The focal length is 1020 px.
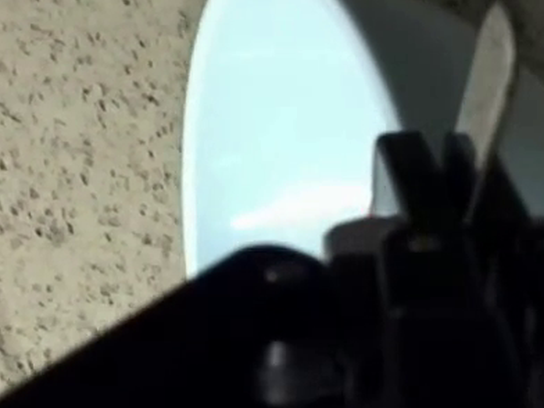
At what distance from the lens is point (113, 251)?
35.8 cm

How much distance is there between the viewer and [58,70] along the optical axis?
34.9 cm

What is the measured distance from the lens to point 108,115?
0.348 metres

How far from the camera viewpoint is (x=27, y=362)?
0.374m

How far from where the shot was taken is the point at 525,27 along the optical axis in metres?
0.313

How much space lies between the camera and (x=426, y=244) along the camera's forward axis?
129mm

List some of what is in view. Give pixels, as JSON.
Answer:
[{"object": "spoon", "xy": [493, 53]}]

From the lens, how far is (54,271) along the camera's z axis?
364mm

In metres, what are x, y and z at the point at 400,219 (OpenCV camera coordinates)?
(0.018, 0.002, 0.141)

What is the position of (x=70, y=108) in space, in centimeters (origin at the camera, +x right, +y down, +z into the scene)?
(-7.0, -3.3, 35.1)

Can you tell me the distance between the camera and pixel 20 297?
1.212 feet
